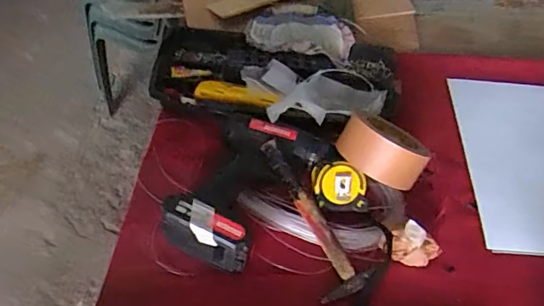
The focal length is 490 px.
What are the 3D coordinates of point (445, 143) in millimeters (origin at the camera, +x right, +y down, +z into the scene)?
(252, -14, 713)

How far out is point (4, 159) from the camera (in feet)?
5.138

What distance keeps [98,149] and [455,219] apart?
1.284 metres

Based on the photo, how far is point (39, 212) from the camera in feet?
4.809

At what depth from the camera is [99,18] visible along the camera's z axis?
1401 millimetres

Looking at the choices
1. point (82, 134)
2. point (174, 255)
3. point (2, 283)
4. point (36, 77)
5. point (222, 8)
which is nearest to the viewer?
point (174, 255)

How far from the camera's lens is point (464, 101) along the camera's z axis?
745 millimetres

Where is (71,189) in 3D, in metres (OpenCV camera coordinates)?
(-0.611, 0.113, 1.505)

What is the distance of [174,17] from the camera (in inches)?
33.49

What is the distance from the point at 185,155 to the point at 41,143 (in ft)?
3.770

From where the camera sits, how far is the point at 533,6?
0.926 metres

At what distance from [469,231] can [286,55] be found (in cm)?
33.8

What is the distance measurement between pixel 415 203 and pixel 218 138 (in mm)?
267

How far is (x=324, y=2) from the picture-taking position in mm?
845

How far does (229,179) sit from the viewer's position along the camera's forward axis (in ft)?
2.039

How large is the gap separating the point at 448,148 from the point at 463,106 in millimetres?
76

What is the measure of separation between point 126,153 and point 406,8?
106.0 cm

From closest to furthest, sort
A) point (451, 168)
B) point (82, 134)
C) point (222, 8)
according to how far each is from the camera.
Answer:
point (451, 168) → point (222, 8) → point (82, 134)

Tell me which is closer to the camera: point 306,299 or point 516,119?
point 306,299

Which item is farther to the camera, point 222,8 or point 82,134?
point 82,134

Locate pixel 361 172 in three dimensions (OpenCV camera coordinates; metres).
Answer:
(0.107, 0.023, 0.586)

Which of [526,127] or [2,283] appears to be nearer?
[526,127]

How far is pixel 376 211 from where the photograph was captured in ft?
2.046
